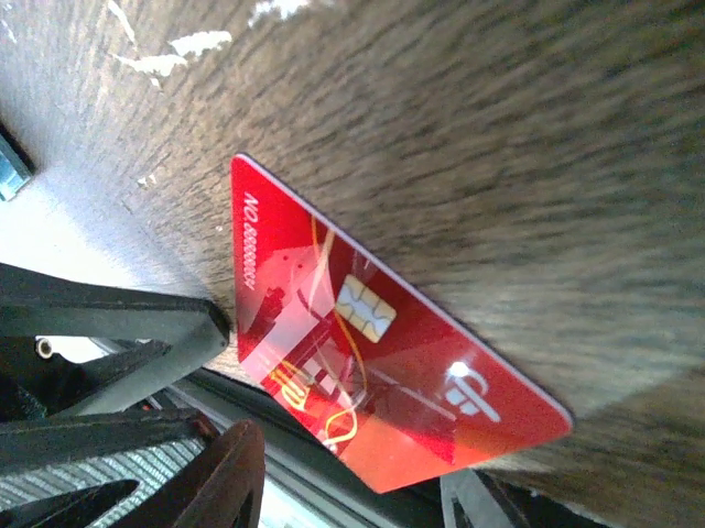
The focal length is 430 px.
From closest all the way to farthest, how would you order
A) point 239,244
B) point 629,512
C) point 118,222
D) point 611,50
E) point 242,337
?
point 611,50 → point 629,512 → point 239,244 → point 242,337 → point 118,222

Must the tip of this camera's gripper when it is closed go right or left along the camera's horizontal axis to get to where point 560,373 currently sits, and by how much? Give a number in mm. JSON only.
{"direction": "right", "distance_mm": 20}

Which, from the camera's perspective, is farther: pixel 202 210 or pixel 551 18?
pixel 202 210

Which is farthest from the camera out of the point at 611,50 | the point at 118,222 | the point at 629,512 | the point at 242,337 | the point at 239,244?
the point at 118,222

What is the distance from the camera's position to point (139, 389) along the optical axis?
0.12 metres

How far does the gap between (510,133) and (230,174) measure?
0.04m

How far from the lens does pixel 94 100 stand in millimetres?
79

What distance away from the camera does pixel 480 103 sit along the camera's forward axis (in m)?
0.03

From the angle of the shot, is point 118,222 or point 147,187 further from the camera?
point 118,222

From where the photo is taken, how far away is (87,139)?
0.319ft

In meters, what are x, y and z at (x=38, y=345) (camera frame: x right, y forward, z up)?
(-0.088, 0.119, -0.023)

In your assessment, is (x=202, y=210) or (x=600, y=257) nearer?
(x=600, y=257)

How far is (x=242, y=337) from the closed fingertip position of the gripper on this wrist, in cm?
3.3

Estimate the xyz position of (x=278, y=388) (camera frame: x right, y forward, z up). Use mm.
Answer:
(-18, 108, -31)

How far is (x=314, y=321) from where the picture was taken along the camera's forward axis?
2.85 inches

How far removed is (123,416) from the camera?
0.08 m

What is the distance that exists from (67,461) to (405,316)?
0.06 metres

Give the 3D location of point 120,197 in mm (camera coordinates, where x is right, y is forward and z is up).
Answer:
(-58, 109, 17)

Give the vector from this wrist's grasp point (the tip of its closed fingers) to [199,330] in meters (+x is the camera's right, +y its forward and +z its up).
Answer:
(-0.038, 0.010, 0.018)

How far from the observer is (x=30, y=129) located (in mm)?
128

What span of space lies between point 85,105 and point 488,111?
3.33 inches

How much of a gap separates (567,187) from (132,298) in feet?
0.31

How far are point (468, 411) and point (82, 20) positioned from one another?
80 millimetres

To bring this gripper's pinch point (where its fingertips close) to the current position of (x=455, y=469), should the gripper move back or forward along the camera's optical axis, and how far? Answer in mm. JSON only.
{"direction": "back", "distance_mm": 20}

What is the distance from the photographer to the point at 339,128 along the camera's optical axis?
0.04 metres

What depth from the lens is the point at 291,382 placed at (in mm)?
99
